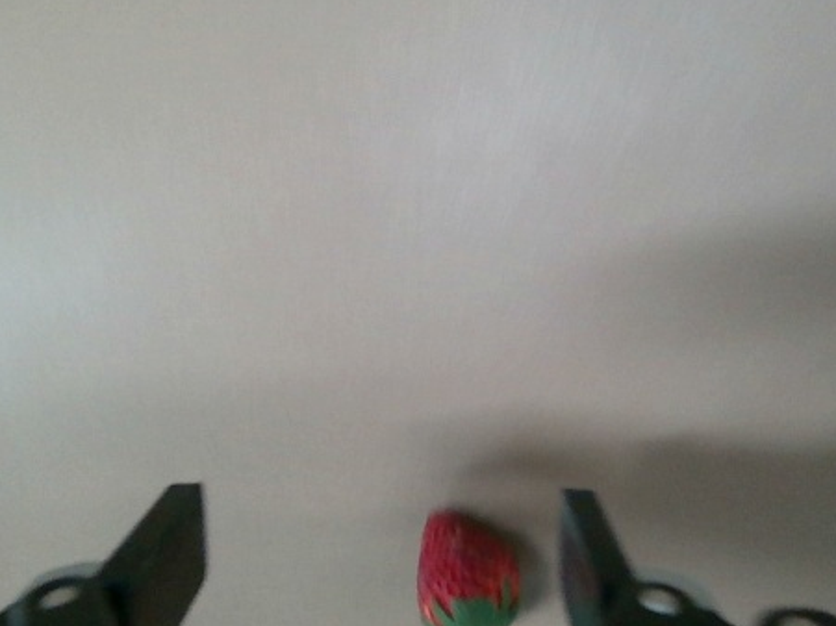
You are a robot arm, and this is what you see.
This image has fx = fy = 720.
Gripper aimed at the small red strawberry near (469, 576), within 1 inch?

no

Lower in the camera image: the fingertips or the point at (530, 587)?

the point at (530, 587)

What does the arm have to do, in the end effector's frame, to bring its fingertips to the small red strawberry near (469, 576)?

right 2.1 cm, then down 4.0 cm, then forward 3.9 cm

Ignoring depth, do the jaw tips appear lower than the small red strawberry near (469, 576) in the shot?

no

